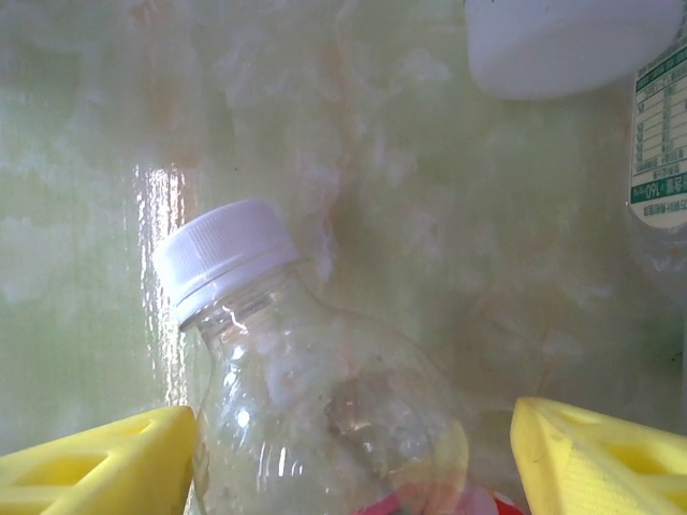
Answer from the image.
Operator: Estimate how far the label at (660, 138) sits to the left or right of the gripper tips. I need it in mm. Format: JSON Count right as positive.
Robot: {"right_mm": 79}
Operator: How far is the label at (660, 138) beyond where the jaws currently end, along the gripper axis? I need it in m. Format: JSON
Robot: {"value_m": 0.040}
